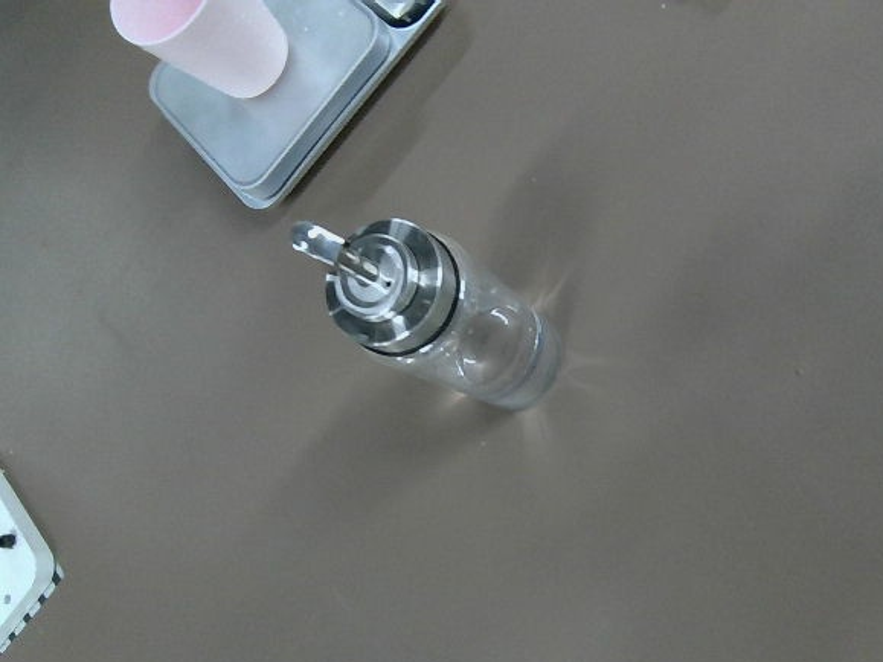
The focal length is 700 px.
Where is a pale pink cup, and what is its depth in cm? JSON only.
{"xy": [229, 44], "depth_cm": 41.3}
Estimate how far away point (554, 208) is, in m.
0.43
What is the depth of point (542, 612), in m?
0.40
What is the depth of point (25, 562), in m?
0.52
